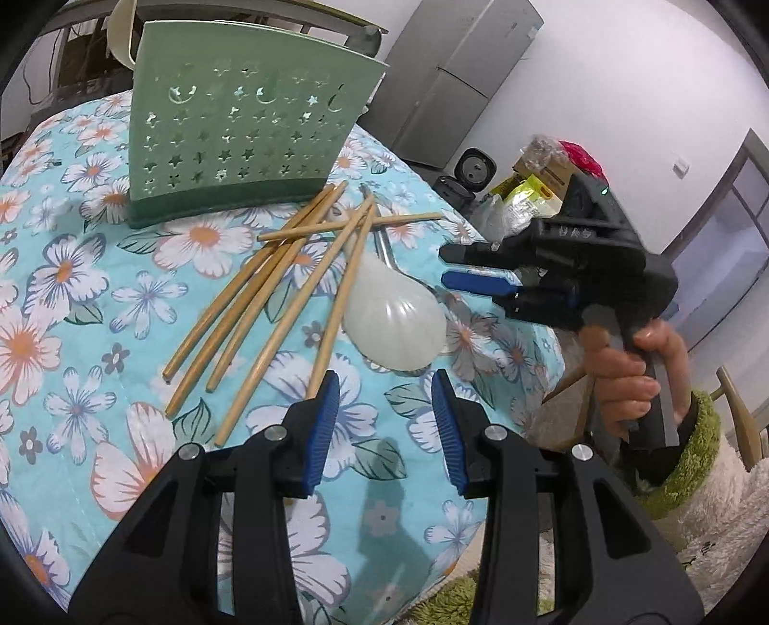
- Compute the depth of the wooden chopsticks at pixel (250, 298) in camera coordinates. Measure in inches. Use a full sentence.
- The wooden chopsticks at pixel (250, 298) has a depth from the camera of 6.2 inches.
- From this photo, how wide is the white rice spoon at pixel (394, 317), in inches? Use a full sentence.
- Measured across, the white rice spoon at pixel (394, 317) comes to 2.8 inches.
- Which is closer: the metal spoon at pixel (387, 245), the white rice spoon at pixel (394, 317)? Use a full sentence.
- Comparing how far the metal spoon at pixel (387, 245) and the white rice spoon at pixel (394, 317) are from the camera, the nearer is the white rice spoon.
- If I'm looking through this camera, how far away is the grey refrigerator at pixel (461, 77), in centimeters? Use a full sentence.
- The grey refrigerator at pixel (461, 77) has a depth from the camera of 146.8 centimeters.
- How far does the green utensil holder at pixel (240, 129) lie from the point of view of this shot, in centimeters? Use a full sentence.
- The camera is separated from the green utensil holder at pixel (240, 129) by 15.4 centimeters.
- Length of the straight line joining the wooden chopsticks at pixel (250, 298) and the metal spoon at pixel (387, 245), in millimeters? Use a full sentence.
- The direct distance between the wooden chopsticks at pixel (250, 298) and the metal spoon at pixel (387, 245) works out to 135 millimeters.
